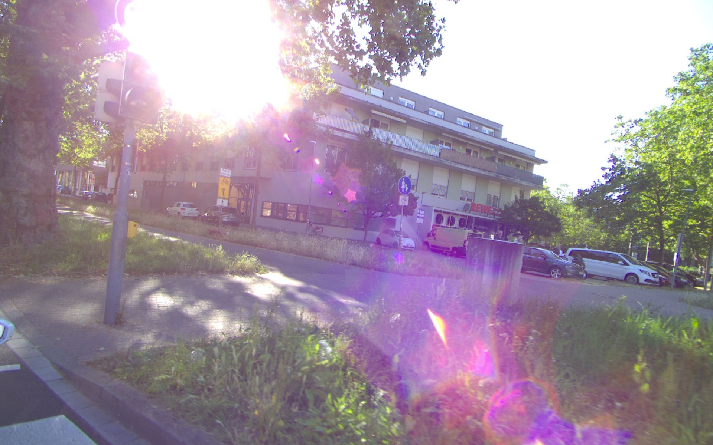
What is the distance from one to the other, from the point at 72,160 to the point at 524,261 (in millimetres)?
71781

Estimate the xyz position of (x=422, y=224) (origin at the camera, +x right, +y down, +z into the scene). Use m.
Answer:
(6.13, -0.71, 34.73)

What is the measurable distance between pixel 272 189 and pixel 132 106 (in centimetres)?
2948

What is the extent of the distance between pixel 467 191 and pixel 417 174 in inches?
263

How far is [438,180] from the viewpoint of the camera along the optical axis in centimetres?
3604

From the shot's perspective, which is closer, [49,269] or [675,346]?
[675,346]

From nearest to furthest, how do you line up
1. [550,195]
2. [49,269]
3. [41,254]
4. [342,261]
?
[49,269], [41,254], [342,261], [550,195]

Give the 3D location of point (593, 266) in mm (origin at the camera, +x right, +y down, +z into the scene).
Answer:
(15231, 2141, 23694)

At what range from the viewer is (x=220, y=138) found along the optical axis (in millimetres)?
25666

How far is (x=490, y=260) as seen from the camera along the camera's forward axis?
19.5ft

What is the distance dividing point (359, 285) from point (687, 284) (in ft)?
89.8

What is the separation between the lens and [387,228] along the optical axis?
33537 millimetres

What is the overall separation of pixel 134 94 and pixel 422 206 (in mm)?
32006

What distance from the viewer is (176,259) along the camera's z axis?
26.3ft

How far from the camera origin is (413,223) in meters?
34.8

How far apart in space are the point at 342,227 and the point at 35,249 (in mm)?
24439

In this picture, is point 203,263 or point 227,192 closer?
point 203,263

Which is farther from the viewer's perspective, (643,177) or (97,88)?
(643,177)

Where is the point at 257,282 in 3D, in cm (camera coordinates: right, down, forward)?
(-214, 102, 784)

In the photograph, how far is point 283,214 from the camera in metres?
31.7

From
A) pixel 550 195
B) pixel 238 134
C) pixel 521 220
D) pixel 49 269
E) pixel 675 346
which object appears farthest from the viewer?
pixel 550 195

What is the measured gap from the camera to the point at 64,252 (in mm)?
7529

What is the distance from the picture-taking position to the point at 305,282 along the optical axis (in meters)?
8.20
